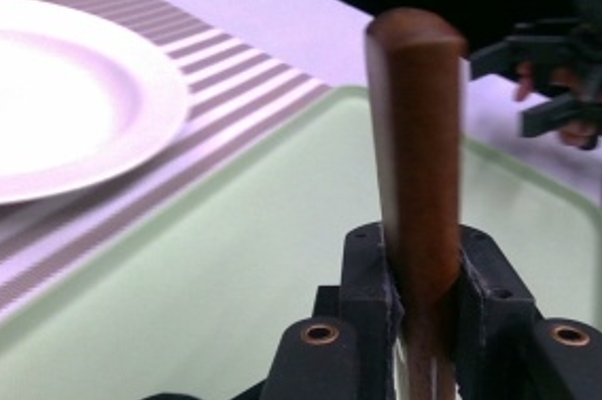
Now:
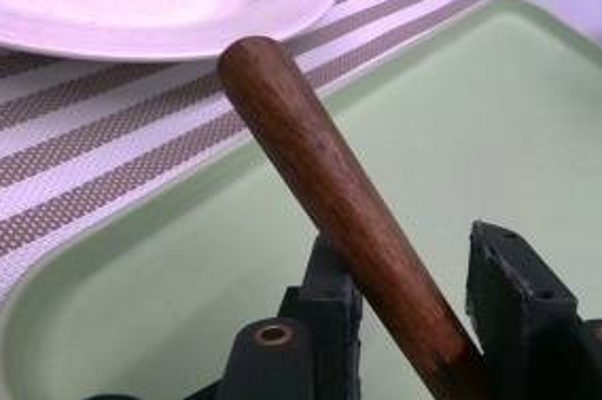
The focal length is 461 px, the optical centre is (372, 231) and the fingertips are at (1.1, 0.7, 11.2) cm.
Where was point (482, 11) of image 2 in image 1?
[329, 99]
